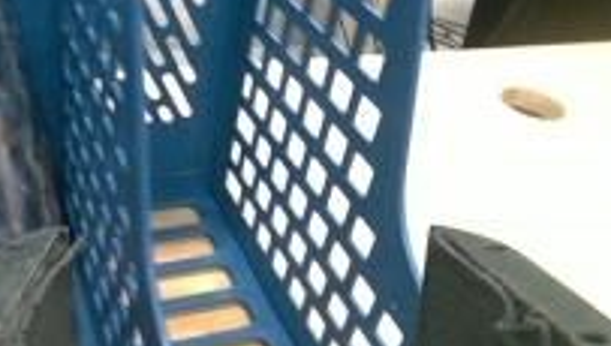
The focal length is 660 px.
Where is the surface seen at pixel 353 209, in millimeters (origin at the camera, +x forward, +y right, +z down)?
(234, 16, 13)

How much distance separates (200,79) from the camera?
31.3 centimetres

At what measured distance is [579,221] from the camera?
1.393 feet

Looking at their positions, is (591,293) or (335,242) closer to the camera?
(335,242)

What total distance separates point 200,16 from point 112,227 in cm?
12.3

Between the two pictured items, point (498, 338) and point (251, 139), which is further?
point (251, 139)

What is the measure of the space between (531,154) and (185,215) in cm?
25.3

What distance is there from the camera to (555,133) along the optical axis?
19.97 inches

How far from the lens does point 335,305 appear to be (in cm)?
26.9

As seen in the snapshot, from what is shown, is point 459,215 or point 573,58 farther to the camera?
point 573,58

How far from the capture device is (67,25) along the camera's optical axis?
24.1 centimetres

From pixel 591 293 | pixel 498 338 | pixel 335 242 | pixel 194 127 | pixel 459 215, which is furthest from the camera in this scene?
pixel 459 215

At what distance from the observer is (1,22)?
213 mm

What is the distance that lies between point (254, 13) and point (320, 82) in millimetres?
59

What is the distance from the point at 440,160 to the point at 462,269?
36.0cm

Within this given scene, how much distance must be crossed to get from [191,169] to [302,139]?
102 millimetres

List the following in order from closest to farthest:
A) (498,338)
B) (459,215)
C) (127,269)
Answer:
(498,338), (127,269), (459,215)

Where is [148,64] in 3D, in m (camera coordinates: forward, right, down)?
(0.299, -0.072, -0.050)

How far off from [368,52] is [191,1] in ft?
0.32

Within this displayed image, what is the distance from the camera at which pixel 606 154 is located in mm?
497

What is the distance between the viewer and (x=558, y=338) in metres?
0.08

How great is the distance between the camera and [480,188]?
0.43m

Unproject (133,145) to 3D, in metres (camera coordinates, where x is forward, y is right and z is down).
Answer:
(0.168, -0.045, -0.007)
